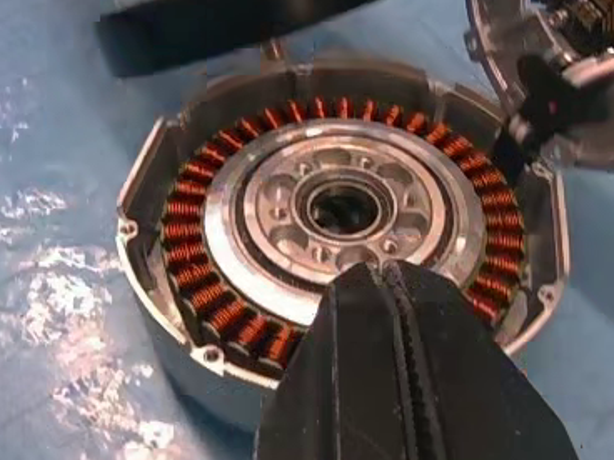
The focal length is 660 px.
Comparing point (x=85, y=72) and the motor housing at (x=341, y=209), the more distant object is point (x=85, y=72).
